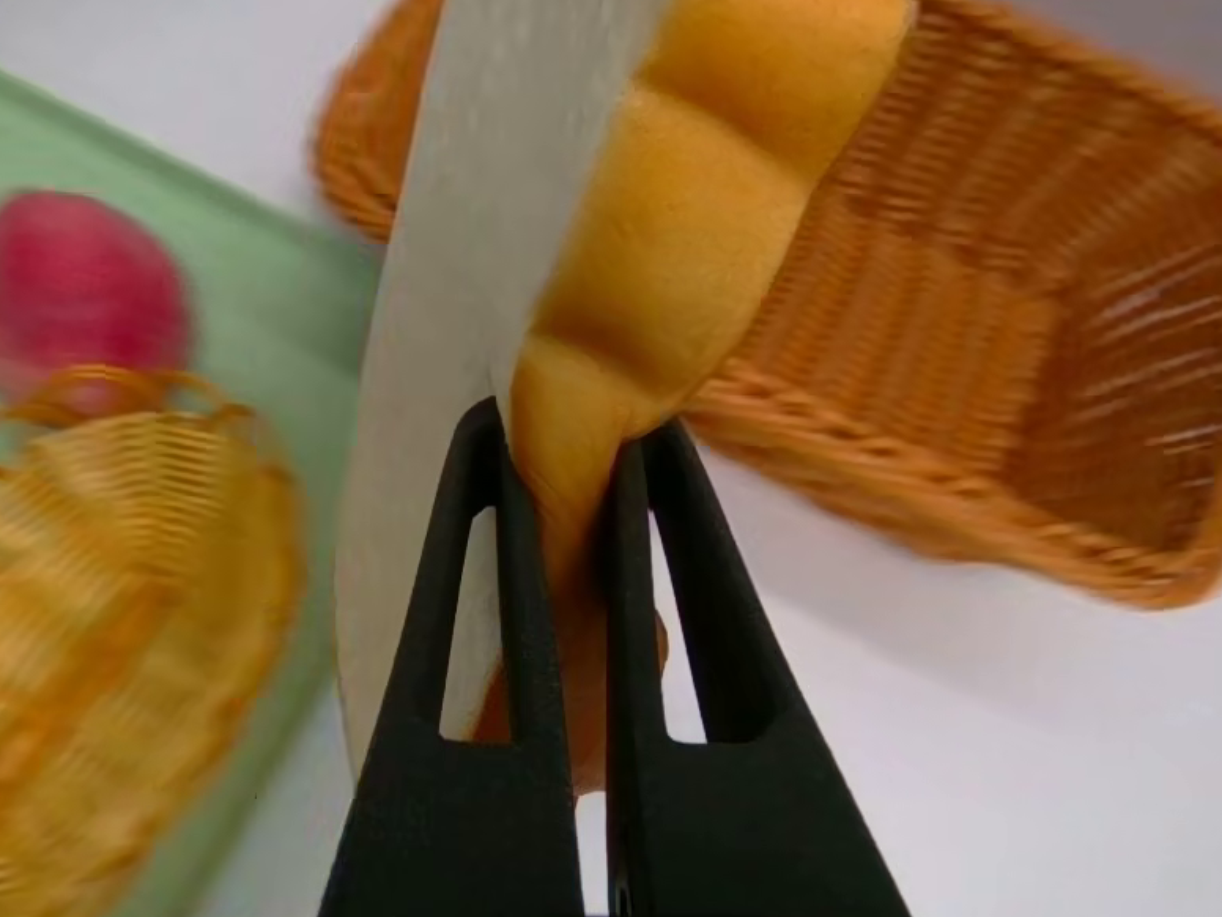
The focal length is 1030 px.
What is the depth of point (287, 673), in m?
0.328
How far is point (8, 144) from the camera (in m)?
0.397
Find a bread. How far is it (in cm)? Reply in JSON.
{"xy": [586, 224], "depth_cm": 9.2}
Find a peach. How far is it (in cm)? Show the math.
Pixel: (73, 284)
Opposite edges: (53, 191), (86, 364)
Span in the image = √((86 - 53)² + (364 - 191)²) = 176 px
Actual span ≈ 5.3 cm
Depth = focal length × actual span / span in the image = 1030 × 5.3 / 176 = 31.0 cm
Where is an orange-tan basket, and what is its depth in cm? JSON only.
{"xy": [1041, 366], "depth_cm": 39.0}
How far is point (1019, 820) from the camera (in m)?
0.332
